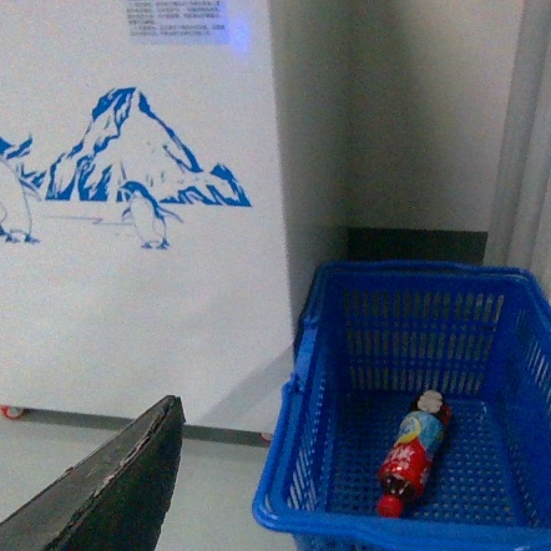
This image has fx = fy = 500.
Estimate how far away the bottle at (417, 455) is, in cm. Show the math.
Actual size ≈ 5.8 cm
Edge pixels: (392, 447), (432, 461)
Size in the image = √((432 − 392)² + (461 − 447)²) = 42 px
Depth = focal length × actual size / size in the image = 500 × 5.8 / 42 = 69.0 cm
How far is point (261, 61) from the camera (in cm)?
46.2
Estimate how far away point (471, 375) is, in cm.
82.0
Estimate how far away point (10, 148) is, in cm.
53.0
